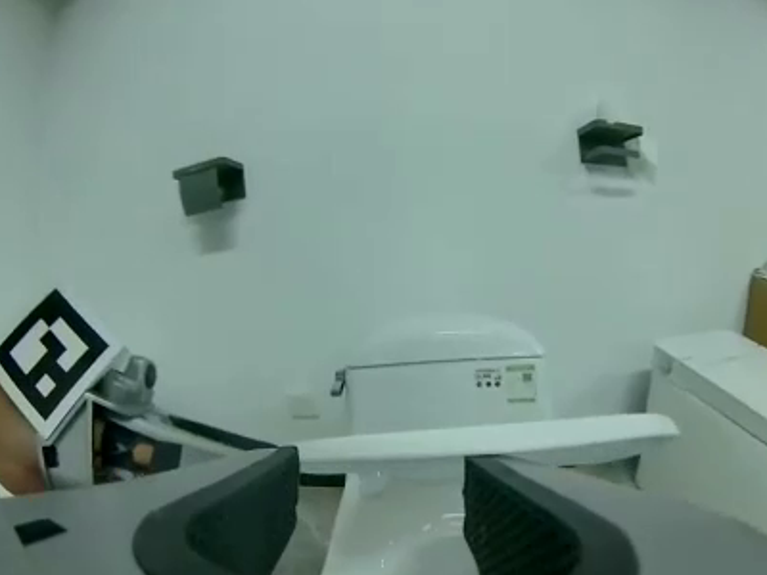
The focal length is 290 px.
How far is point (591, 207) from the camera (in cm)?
70.7
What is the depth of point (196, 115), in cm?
72.9
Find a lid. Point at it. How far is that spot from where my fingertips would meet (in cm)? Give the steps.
Where the fingertips would meet: pixel (365, 436), depth ≈ 10.7 cm
Lid: pixel (426, 338), depth ≈ 50.8 cm
Ahead = object depth - fingertip depth = 50.8 - 10.7 = 40.1 cm
Right of the fingertips ≈ 8.4 cm
Down from the fingertips ≈ 1.4 cm
Distance = sqrt(ahead^2 + right^2 + down^2) = sqrt(40.1^2 + 8.4^2 + 1.4^2) = 41.0 cm
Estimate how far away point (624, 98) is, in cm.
62.6
